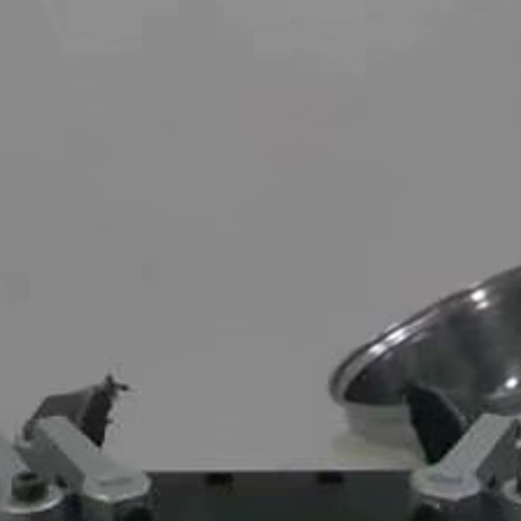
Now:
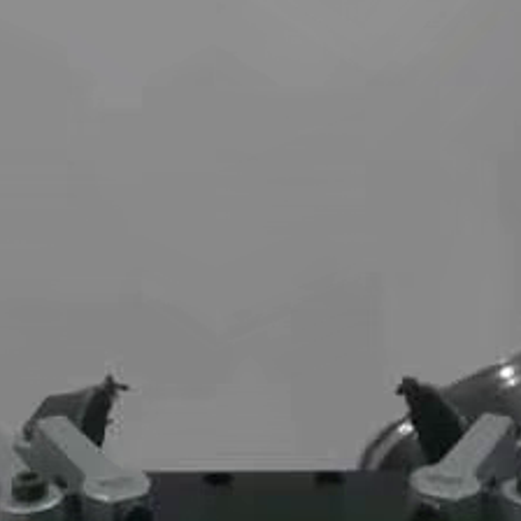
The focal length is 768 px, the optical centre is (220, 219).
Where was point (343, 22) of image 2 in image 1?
out of view
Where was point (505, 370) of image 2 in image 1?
[477, 294]
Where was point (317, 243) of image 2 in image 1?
[291, 182]
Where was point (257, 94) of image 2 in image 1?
[228, 33]
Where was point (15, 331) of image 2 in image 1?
out of view
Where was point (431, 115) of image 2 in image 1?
[404, 53]
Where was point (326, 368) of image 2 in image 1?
[301, 306]
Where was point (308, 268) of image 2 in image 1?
[282, 207]
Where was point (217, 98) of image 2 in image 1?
[189, 38]
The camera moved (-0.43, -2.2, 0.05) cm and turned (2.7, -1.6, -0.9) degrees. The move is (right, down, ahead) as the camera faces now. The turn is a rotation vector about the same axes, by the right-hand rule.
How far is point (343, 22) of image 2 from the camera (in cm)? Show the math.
Match in image 1: out of view, so can't triangulate
Depth ~ 76.5 cm
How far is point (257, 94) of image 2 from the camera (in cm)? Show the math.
Match in image 1: (228, 33)
Lens distortion: small
Corrected for the turn = (228, 33) rotated by (-2.7, 1.6, 0.9) degrees = (252, 71)
Disparity in y = 71 - 94 = -23 px
Pixels from centre = 71 - 219 = -148 px
Depth = (focal length * move down - pixels from centre * move ahead) / disparity = (768 * (-2.2) - (-148) * 0.05) / (-23) = (-1689.6 - (-7.4)) / (-23) = -1682.2 / (-23) = 73.1 cm
